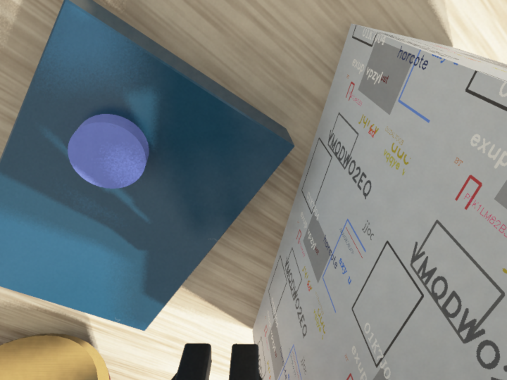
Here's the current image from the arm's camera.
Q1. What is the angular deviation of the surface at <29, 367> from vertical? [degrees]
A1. 0 deg

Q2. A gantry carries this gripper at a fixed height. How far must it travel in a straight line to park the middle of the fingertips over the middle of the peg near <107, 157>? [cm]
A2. 6 cm

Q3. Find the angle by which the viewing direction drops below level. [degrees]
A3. 57 deg

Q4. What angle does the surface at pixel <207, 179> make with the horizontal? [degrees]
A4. 0 deg

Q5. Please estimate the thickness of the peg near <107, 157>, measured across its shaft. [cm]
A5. 2 cm

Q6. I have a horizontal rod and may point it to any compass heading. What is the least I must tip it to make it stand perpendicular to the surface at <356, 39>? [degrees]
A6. 0 deg

